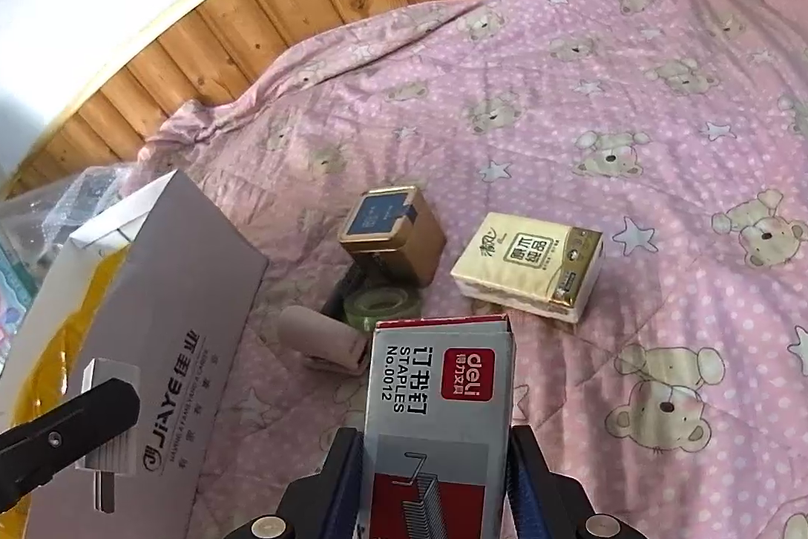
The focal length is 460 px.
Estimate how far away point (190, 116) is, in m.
0.610
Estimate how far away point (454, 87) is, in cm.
42.4
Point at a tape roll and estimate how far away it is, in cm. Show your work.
Position in the image: (383, 303)
Endpoints: (344, 313), (420, 302)
Span in the image = sqrt((420 - 344)^2 + (313 - 302)^2) = 77 px
Real span ≈ 4.7 cm
Depth = focal length * real span / span in the image = 460 * 4.7 / 77 = 28.1 cm
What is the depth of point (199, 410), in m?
0.300
